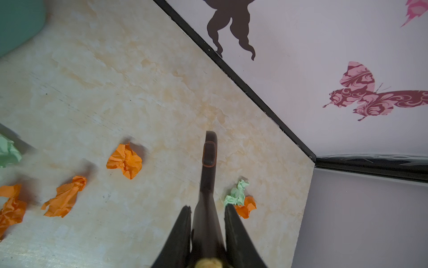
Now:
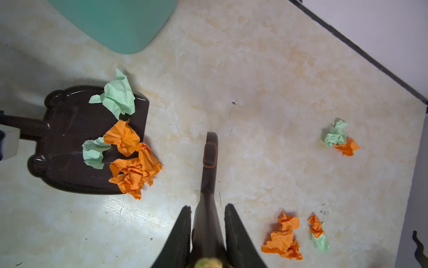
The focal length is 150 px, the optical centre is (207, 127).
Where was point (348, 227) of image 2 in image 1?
out of view
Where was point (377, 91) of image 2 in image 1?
[279, 150]
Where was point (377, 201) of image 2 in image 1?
[269, 257]
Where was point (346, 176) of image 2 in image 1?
hidden
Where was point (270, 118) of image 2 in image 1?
[167, 178]
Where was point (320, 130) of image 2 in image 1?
[222, 189]
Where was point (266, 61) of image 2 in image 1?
[171, 113]
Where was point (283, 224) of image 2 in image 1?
out of view
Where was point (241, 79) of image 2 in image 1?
[134, 131]
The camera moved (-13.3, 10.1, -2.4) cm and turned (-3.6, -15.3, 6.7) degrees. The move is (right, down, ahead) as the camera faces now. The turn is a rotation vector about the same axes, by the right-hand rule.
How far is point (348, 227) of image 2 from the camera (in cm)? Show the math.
Match in image 1: out of view, so can't triangulate
Depth ≈ 37.0 cm
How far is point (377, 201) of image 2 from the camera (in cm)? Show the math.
Match in image 1: (269, 257)
Lens distortion: small, but non-square pixels can throw off triangulation
Depth ≈ 39.4 cm
